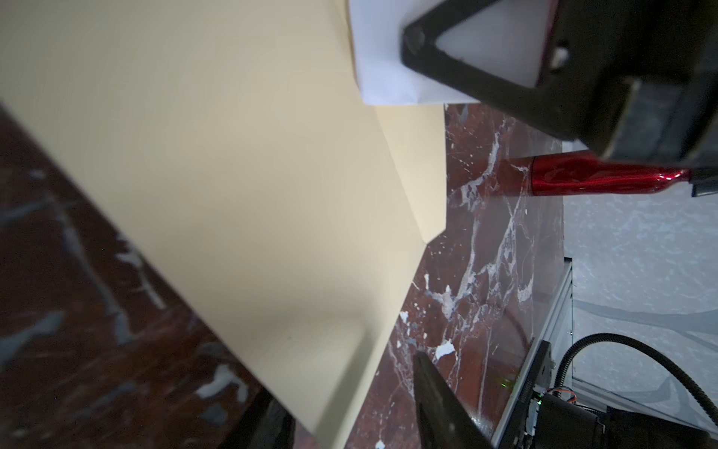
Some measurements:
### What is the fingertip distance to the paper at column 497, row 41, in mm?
129 millimeters

